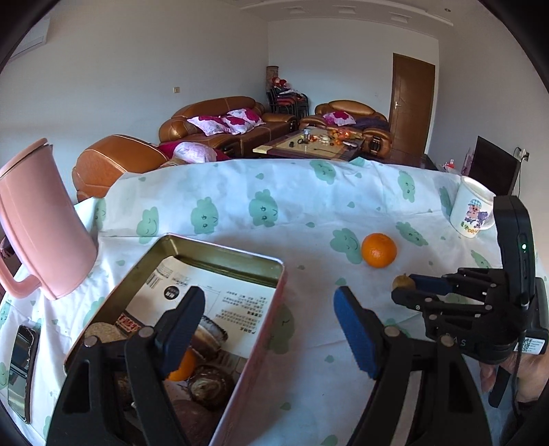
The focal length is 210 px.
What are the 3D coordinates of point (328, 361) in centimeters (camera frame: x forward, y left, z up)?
(15.5, -5.2, -11.1)

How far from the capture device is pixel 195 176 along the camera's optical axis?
0.326 m

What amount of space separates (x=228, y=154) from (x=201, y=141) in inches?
12.27

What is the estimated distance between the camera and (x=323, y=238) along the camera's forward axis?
0.284 m

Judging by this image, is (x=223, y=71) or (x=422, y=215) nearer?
(x=422, y=215)

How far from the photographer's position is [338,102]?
10.264 feet

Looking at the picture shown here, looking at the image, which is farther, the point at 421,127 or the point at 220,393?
the point at 421,127

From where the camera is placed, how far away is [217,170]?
1.083 ft

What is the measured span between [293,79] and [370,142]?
7.065 ft

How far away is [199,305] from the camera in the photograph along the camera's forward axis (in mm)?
102

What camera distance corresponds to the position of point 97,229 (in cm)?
27.9

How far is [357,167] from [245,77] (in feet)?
12.537

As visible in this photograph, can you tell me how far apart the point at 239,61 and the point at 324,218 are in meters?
3.870

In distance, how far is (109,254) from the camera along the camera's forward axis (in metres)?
0.238

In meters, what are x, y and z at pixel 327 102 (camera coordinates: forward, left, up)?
(3.418, -1.163, 2.606)

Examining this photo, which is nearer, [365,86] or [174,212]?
[174,212]

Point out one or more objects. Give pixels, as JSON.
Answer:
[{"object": "dark phone", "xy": [22, 371]}]

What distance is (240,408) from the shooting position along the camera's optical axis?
11.4cm
